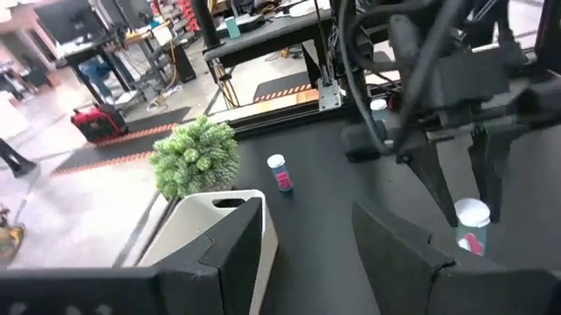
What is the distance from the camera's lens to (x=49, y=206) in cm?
245.8

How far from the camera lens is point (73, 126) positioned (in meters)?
3.958

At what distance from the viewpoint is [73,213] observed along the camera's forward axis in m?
2.248

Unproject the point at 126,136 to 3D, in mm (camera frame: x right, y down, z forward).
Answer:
(-1762, -271, 3180)

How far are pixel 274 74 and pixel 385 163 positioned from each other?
2.948m

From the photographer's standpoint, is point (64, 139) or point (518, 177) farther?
point (64, 139)

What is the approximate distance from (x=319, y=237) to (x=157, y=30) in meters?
4.120

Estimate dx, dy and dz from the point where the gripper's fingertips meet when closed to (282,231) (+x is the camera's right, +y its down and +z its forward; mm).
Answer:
(-11, 85, 305)

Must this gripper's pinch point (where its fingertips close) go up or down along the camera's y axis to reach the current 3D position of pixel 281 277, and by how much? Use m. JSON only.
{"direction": "down", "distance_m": 0.129}

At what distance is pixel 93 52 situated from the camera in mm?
3285

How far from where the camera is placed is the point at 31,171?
3219 mm

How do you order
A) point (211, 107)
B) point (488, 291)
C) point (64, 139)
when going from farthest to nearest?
point (64, 139) → point (211, 107) → point (488, 291)

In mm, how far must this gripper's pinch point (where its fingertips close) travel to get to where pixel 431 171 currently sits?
171

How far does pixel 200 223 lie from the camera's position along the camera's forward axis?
42.9 centimetres

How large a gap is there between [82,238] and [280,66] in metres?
2.603

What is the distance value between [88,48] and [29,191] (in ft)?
5.530

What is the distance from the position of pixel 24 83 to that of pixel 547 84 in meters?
6.015

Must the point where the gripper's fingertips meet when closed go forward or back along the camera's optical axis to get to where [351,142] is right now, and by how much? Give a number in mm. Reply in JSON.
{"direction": "forward", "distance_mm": 145}

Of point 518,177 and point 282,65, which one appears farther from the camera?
point 282,65

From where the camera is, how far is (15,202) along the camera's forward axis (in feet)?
8.826

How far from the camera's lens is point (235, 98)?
1194 mm

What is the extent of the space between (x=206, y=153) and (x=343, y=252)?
9.91 inches

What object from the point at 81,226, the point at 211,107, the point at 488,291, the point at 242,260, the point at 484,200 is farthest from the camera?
the point at 211,107

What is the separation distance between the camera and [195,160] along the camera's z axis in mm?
437

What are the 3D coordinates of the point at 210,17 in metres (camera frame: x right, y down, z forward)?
(-0.224, -0.444, 0.875)

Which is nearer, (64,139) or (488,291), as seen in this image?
(488,291)

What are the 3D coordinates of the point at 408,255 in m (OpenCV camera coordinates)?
(0.030, 0.023, 0.068)
